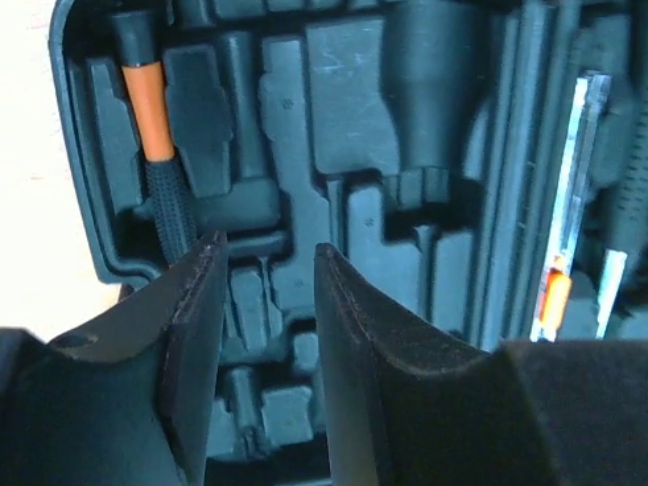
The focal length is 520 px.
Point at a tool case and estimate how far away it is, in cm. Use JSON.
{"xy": [375, 64], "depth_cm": 16.5}
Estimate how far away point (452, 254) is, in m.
0.194
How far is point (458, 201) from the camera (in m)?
0.189
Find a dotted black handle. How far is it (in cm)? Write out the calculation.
Location: (166, 186)
Opposite edges: (153, 214), (191, 207)
Span in pixels = sqrt((191 - 153)**2 + (214 - 207)**2) = 39 px
Physical span ~ 1.3 cm
Distance = focal length * physical span / span in pixels = 520 * 1.3 / 39 = 17.3 cm
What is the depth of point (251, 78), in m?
0.161
